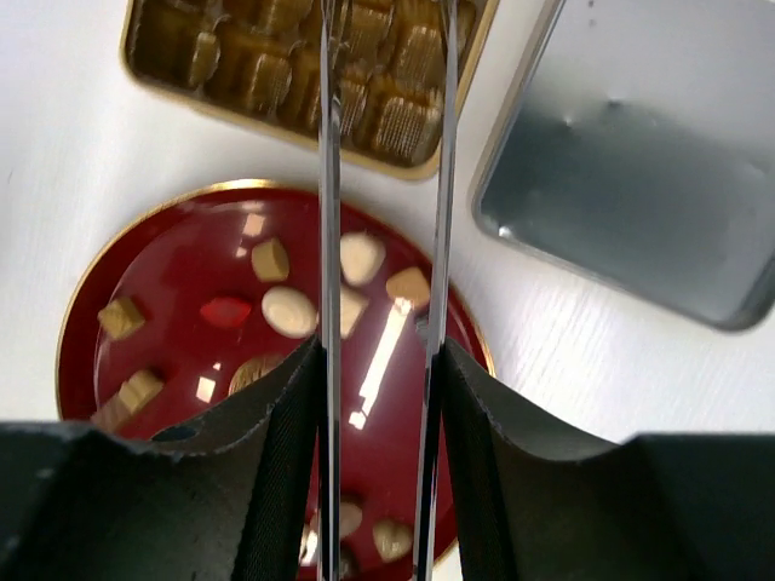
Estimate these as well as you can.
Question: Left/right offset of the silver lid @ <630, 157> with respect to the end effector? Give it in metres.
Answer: Approximately 0.145 m to the right.

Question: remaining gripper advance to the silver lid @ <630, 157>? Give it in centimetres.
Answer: Still 15.8 cm.

